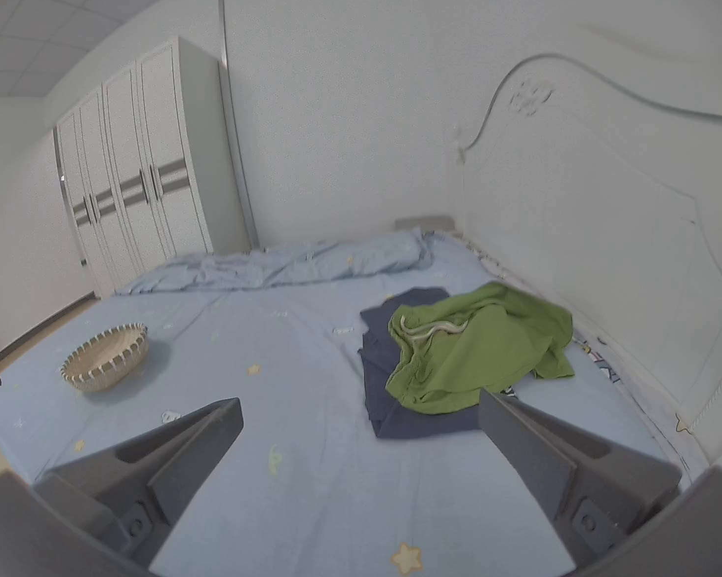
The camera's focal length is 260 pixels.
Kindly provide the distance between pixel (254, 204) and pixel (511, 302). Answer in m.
1.921 m
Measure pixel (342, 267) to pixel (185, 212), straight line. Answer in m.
1.230 m
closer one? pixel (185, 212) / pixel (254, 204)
pixel (185, 212)
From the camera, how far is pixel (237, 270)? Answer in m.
1.010 m
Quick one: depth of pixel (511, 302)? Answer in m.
0.539 m
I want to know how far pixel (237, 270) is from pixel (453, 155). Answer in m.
1.259 m
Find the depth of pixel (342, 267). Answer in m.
0.944 m
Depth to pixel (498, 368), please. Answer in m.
0.380 m
